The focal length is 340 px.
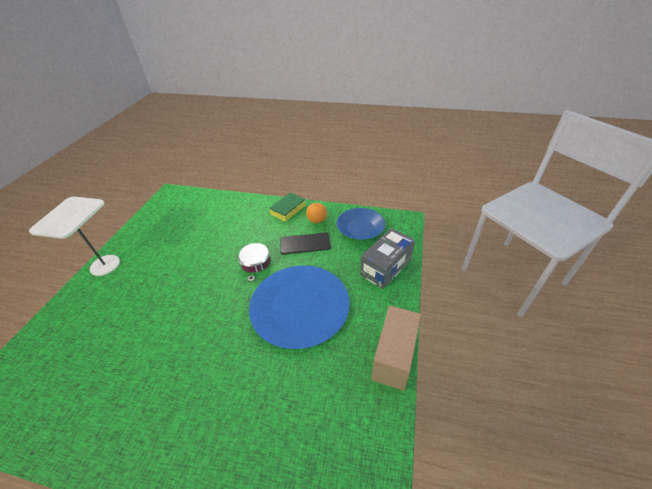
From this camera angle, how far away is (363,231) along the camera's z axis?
0.999 m

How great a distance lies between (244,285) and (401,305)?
1.315 ft

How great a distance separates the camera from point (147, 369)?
28.43 inches

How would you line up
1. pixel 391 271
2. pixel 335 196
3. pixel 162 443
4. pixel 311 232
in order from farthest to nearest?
pixel 335 196
pixel 311 232
pixel 391 271
pixel 162 443

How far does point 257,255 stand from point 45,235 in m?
0.479

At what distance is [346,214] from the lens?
1.038m

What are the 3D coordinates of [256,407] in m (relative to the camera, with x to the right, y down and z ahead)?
(-0.136, 0.319, 0.657)

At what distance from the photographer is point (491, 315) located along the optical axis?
69.60 inches

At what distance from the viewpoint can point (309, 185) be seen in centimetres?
268.7

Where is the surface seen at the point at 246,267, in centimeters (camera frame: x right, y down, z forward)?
(-21.1, 6.2, 89.1)

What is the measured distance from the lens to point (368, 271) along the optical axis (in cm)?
84.9

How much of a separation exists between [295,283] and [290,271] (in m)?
0.036

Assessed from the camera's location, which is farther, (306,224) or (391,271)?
(306,224)

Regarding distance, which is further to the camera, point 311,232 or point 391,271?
point 311,232

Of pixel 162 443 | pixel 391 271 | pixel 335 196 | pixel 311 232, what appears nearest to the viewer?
pixel 162 443

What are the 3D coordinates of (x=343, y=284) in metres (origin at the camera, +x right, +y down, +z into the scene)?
(0.044, 0.102, 0.847)

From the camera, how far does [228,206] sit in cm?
112.1

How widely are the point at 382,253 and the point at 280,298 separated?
0.276 m

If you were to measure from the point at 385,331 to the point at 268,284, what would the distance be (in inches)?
13.24

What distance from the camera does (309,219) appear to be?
1.023 m

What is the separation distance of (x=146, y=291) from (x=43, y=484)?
16.38 inches

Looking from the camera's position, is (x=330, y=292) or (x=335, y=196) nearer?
(x=330, y=292)

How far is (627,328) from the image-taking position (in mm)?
1683
